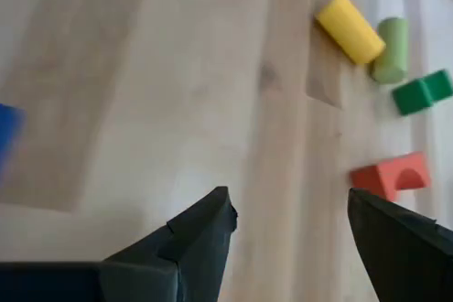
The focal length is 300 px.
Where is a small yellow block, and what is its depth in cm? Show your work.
Pixel: (339, 17)
Edges: (328, 4), (374, 58)
Size in pixels = sqrt((374 - 328)^2 + (58 - 4)^2) = 71 px
Real size: about 6.0 cm
Depth = focal length * real size / size in pixels = 300 * 6.0 / 71 = 25.4 cm
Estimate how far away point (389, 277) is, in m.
0.08
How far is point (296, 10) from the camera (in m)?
0.26
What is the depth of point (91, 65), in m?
0.16
